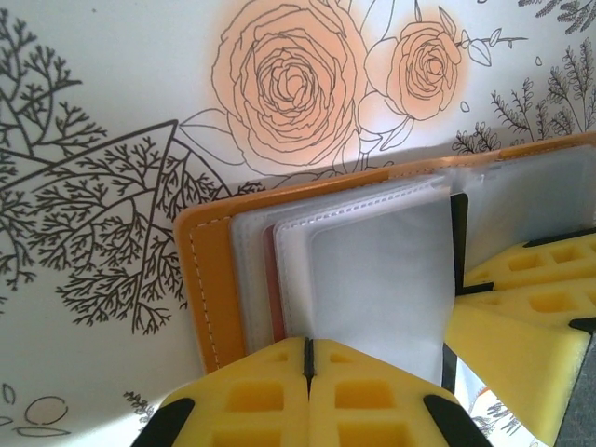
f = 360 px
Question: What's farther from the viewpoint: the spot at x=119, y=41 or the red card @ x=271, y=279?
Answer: red card @ x=271, y=279

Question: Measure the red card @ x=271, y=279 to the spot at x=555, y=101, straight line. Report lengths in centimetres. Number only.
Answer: 12.7

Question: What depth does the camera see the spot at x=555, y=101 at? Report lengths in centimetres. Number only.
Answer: 13.4

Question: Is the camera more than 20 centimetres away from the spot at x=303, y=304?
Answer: No.

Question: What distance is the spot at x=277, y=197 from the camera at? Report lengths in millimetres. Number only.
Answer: 88

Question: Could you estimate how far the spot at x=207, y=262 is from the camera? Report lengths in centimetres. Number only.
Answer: 8.2

